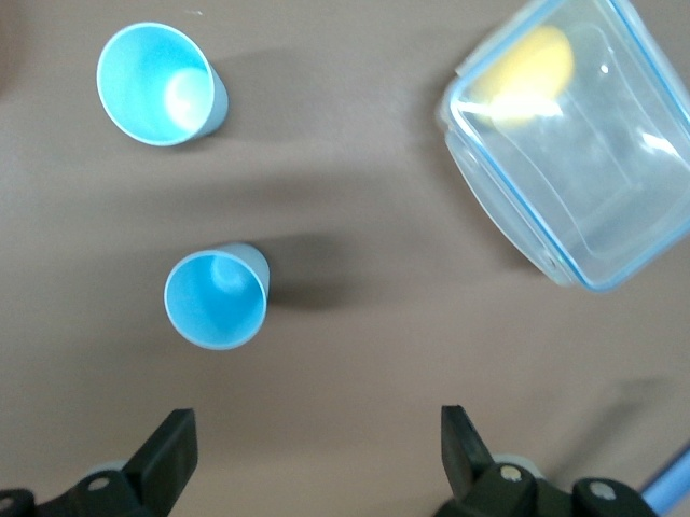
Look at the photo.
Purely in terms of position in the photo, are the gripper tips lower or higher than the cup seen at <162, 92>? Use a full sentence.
The gripper tips are lower in the photo.
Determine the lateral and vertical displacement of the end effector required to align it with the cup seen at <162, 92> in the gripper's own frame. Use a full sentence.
In the tool frame, pointing the fingers straight at the cup seen at <162, 92> calls for a shift of 142 millimeters left and 178 millimeters up.
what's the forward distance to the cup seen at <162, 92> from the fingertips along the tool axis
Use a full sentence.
Depth-wise, along the approach, the cup seen at <162, 92> lies in front of the fingers by 205 millimeters.
